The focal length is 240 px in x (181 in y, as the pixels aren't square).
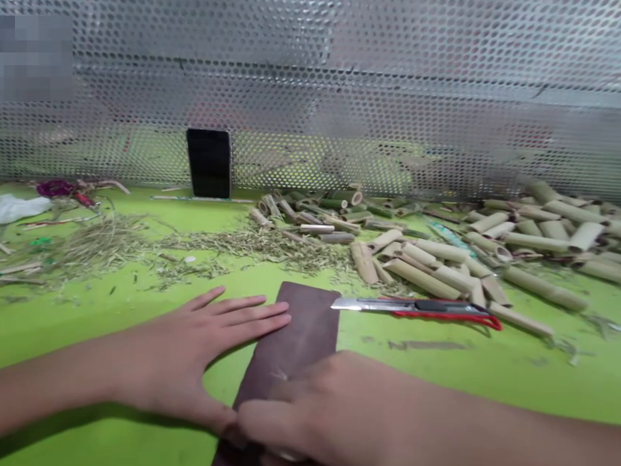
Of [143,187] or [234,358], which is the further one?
[143,187]

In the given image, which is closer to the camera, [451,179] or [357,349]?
[357,349]

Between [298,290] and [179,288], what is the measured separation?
0.486ft

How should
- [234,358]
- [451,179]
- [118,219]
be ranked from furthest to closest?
[451,179] > [118,219] > [234,358]

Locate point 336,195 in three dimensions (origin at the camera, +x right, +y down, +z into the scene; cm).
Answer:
(5.0, -10.2, 49.7)

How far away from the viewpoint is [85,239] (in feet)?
0.972

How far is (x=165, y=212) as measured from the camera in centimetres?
39.9

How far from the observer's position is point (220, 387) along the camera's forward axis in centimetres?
19.5

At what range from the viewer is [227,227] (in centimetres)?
39.4

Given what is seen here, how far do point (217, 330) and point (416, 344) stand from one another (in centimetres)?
20.9

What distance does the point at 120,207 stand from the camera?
0.386m

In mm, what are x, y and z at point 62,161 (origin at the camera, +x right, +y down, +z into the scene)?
(-759, -295, 617)

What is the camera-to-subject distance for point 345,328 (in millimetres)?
273

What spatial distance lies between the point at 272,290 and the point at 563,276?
1.434 ft

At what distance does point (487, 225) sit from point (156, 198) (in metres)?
0.621

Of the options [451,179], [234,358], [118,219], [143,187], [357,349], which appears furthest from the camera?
[451,179]

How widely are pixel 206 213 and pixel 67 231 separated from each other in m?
0.211

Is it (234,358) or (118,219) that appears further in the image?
(118,219)

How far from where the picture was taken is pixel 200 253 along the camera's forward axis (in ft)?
1.075

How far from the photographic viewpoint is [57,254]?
26.9 centimetres

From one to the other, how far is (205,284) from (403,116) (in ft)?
1.739

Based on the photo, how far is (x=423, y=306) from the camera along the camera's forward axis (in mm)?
304

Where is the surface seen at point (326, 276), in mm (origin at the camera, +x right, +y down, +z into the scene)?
(20, 79, 334)
